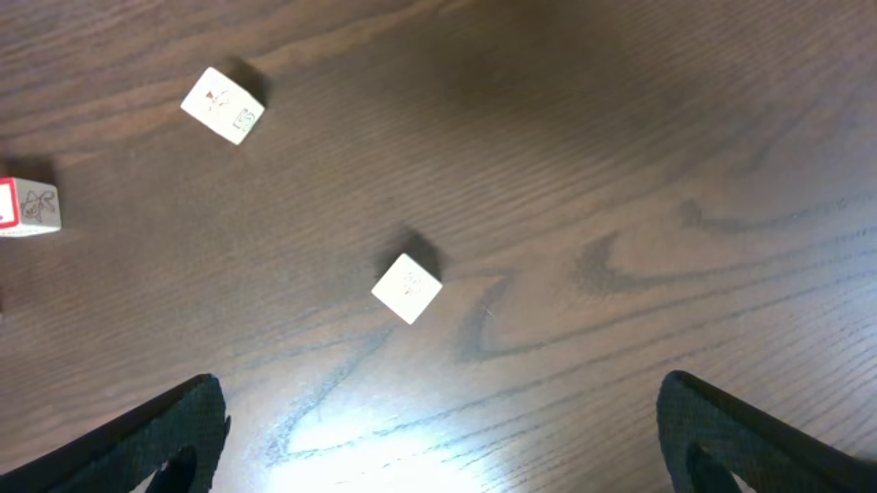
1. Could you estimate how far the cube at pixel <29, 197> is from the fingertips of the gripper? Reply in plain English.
The fingertips are 30.7 cm from the cube at pixel <29, 197>.
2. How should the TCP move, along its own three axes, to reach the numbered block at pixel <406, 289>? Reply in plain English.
The hand-frame displacement from the fingertips to the numbered block at pixel <406, 289> is 1.7 cm to the left, 6.0 cm down and 15.3 cm forward.
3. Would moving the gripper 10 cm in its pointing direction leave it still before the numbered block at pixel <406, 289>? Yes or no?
Yes
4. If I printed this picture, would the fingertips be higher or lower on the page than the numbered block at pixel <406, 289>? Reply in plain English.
The fingertips are lower in the picture.
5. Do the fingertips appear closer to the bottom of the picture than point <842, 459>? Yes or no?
No.
